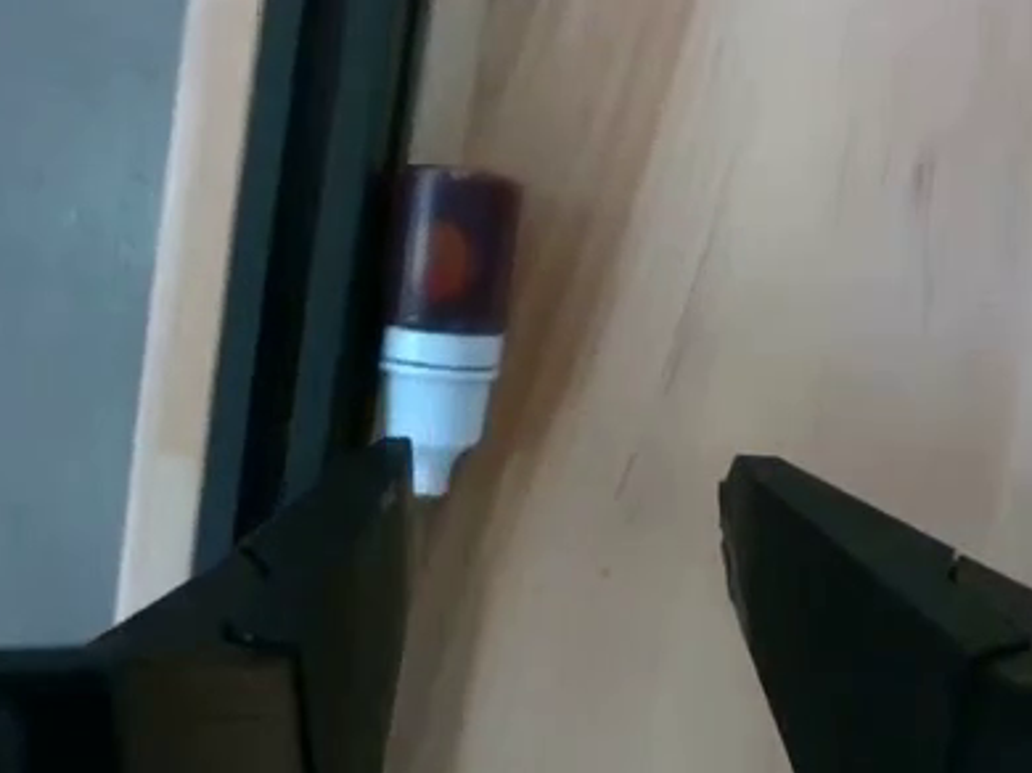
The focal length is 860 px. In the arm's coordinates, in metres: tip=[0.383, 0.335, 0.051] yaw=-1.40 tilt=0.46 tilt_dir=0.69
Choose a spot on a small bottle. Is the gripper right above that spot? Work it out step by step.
Small bottle: at (459, 205)
Going straight down, the gripper lands at: (604, 460)
Gap right in the picture ≈ -0.019 m
Gap up in the picture ≈ 0.038 m
Picture right, in the arm's axes = (cos(yaw), sin(yaw)) = (cos(-1.40), sin(-1.40)) = (0.170, -0.985)
Picture up, in the arm's axes = (-sin(yaw), cos(yaw)) = (0.985, 0.170)
Move = gap right × picture right + gap up × picture up = -0.019 × (0.170, -0.985) + 0.038 × (0.985, 0.170) = (0.034, 0.025) m
Target = tip + move = (0.383, 0.335) + (0.034, 0.025) = (0.417, 0.360) m
Distance to move = √(0.034² + 0.025²) = 0.042 m
Lined up (within 0.02 m)? 0.042 ≥ 0.02, so no
